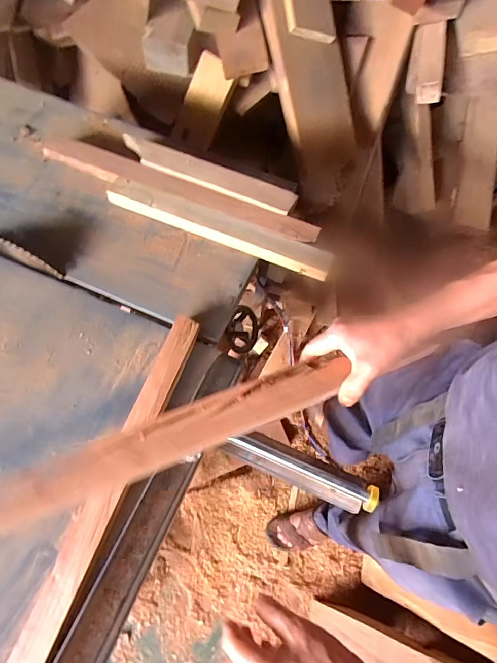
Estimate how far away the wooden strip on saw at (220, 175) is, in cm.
76.0
